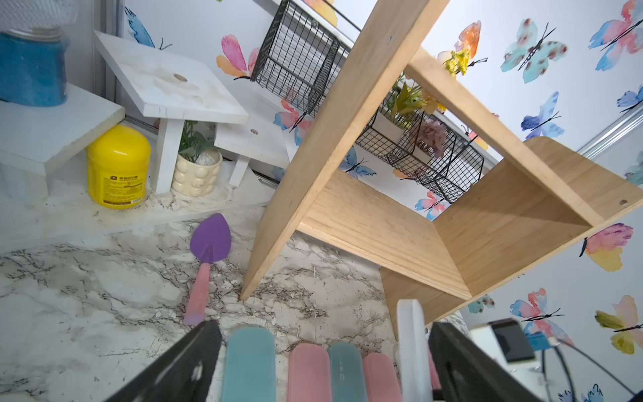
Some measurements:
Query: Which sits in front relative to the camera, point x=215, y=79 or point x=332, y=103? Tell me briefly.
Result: Point x=332, y=103, it seems.
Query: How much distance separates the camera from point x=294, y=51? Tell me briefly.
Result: Roughly 48.3cm.
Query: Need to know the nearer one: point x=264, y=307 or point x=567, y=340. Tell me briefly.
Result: Going with point x=264, y=307.
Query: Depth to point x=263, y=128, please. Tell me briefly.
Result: Roughly 52.7cm.
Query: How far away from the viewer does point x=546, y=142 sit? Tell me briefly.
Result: 41.1cm from the camera.
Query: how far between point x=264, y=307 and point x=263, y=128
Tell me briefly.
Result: My estimate is 36.5cm.
